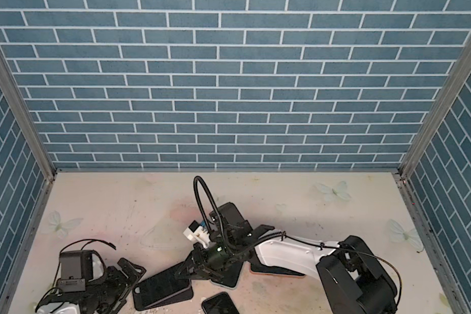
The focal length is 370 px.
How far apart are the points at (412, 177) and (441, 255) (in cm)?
29.0
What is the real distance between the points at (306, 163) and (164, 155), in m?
0.476
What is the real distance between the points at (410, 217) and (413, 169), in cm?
19.8
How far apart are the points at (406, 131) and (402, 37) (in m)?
0.322
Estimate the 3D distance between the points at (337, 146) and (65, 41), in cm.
83.8
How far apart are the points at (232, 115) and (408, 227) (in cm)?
61.6
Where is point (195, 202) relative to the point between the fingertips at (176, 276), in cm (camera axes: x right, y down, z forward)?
4.8, -17.8, 0.4
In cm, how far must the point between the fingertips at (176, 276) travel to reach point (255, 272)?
21.7
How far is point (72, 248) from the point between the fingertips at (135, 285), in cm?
22.6
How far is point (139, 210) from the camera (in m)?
1.134
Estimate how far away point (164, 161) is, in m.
1.253
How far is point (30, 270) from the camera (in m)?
1.012
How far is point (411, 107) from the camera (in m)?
1.089
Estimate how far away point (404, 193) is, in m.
1.219
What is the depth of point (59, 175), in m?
1.227
